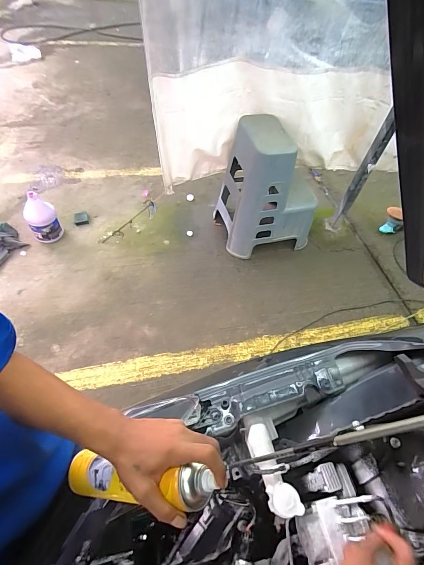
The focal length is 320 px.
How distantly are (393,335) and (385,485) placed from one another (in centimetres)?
30.5

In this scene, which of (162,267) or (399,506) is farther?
(162,267)

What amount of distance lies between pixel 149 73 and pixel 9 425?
4.793 feet

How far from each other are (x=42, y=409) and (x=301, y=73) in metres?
1.734

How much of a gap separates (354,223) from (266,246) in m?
0.752

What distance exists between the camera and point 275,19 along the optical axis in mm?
1418

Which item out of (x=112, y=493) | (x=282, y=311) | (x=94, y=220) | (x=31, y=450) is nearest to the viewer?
(x=31, y=450)

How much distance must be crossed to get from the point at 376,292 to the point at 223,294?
3.036ft

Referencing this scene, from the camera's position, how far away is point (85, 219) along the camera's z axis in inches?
82.50

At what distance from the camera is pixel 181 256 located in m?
1.984

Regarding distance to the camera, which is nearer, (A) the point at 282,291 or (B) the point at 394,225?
(A) the point at 282,291

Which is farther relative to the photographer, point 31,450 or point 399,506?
point 399,506

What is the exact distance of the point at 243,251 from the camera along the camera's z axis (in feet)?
6.389

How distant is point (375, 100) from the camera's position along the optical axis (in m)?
1.674

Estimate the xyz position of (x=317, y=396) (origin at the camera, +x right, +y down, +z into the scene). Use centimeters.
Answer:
(20.7, 22.4, 62.3)

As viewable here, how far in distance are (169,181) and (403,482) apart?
5.769 ft

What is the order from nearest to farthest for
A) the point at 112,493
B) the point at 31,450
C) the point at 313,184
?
1. the point at 31,450
2. the point at 112,493
3. the point at 313,184

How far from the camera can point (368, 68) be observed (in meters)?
1.533

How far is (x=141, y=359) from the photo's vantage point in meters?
1.536

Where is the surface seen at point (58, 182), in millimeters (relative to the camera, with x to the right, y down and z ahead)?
(-1150, -751, 2386)

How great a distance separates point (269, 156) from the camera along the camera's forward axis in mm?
1514

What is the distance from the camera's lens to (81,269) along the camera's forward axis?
1862 mm

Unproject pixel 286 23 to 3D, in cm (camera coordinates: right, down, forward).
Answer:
(32.8, -114.4, 140.2)
